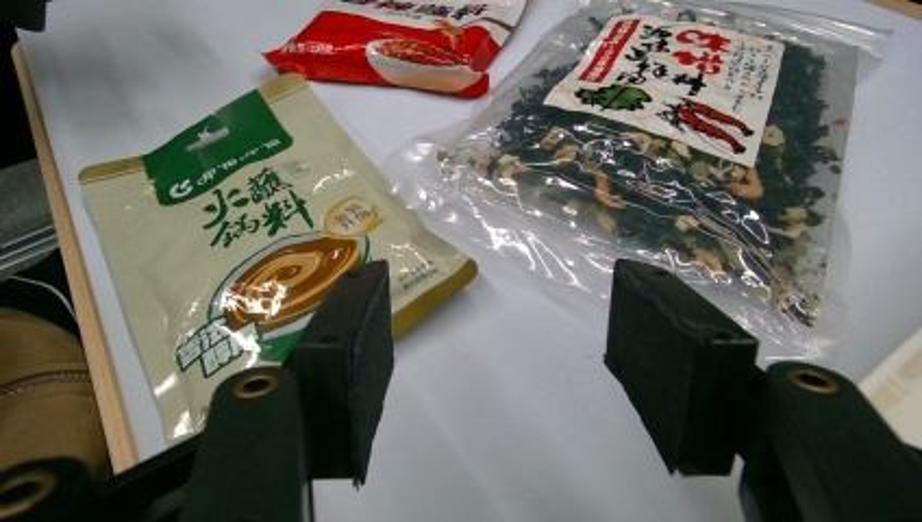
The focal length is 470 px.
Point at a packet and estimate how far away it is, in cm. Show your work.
Pixel: (238, 216)
Edges: (124, 308), (383, 183)
Span in the image = √((383 - 124)² + (308 - 183)²) = 288 px
Physical span ≈ 12.6 cm
Distance = focal length × physical span / span in the image = 470 × 12.6 / 288 = 20.6 cm
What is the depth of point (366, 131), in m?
0.269
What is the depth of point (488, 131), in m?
0.239
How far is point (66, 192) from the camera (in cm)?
25.2
